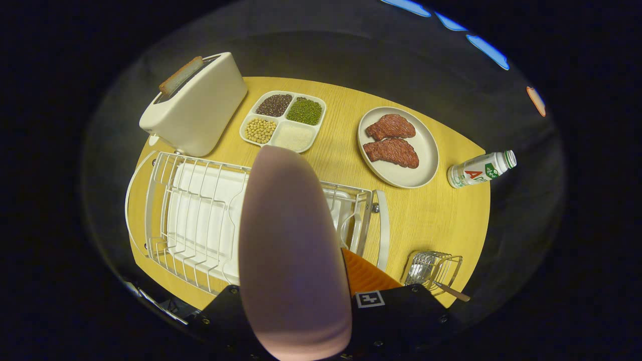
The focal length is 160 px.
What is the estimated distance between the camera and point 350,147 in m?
0.324

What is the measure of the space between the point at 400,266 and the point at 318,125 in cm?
37.9

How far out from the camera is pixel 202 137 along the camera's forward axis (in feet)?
0.758

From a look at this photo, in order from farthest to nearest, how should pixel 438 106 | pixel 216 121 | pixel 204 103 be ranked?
pixel 438 106 > pixel 216 121 > pixel 204 103

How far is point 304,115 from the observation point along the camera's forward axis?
0.318 m

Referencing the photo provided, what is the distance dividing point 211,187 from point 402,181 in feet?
1.262

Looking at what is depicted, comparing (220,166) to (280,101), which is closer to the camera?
(220,166)

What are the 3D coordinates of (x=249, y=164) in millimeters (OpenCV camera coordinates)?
(-150, -51, 295)

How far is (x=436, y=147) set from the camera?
32.0 cm

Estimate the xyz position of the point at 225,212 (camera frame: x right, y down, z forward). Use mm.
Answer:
(-190, 55, 267)

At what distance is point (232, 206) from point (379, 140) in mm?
331

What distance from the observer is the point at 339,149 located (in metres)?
0.321

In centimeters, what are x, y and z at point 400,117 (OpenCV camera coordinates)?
(18.1, -19.5, 33.6)

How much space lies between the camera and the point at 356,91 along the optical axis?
367 mm

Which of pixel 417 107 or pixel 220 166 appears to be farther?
pixel 417 107

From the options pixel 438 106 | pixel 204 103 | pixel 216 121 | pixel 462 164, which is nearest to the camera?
pixel 204 103

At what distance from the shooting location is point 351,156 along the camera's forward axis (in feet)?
1.049

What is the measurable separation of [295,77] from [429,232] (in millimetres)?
572

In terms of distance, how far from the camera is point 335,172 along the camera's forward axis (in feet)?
1.014

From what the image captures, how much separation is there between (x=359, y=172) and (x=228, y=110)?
0.327 metres

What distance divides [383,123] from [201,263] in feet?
1.739

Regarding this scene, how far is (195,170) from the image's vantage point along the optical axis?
268mm

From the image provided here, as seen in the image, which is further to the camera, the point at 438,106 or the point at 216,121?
the point at 438,106
